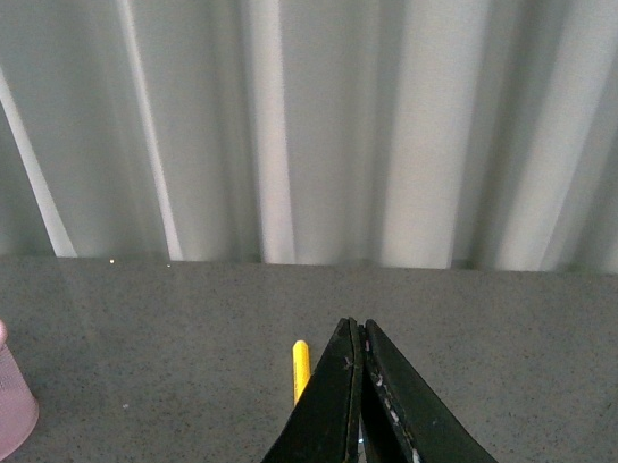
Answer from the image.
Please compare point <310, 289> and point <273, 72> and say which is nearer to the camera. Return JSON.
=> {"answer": "point <273, 72>"}
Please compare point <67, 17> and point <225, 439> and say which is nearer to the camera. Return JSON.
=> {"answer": "point <225, 439>"}
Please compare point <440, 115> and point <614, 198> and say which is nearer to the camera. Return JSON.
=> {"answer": "point <440, 115>"}
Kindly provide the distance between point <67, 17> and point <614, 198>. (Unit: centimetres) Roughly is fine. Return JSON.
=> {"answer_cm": 69}
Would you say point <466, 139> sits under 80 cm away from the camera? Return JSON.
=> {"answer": true}
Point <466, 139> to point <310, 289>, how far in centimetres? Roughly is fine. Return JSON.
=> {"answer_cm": 25}
